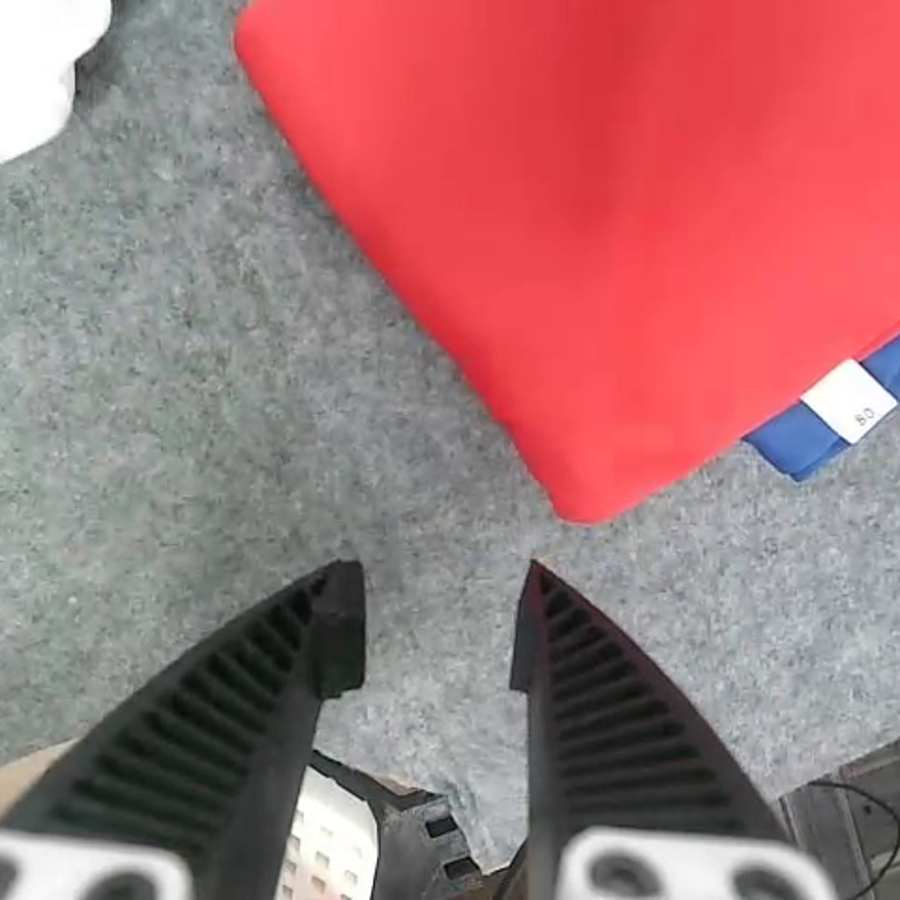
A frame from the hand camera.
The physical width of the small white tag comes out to 1.6 centimeters.
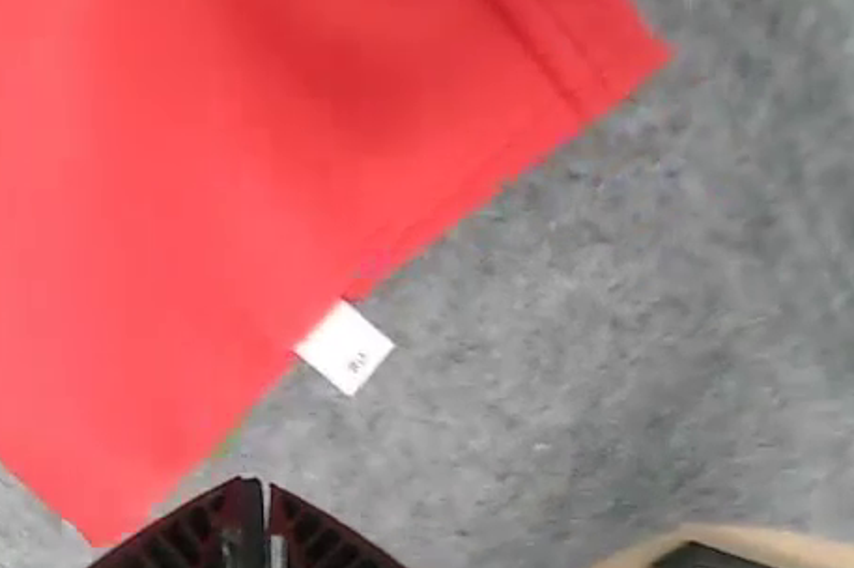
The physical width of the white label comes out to 1.9 centimeters.
